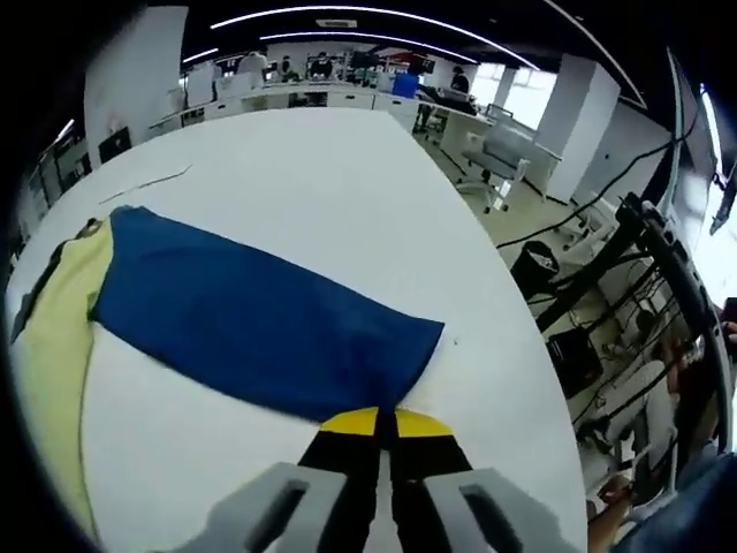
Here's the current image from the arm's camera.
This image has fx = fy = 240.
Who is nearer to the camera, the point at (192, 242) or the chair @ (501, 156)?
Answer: the point at (192, 242)
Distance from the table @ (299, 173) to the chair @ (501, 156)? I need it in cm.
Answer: 227.5 centimeters
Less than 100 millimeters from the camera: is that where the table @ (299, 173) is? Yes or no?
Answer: no
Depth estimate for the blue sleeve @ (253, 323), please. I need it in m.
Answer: 0.141 meters
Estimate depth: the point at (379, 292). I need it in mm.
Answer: 179 millimeters
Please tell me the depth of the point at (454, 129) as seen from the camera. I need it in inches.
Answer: 94.3 inches
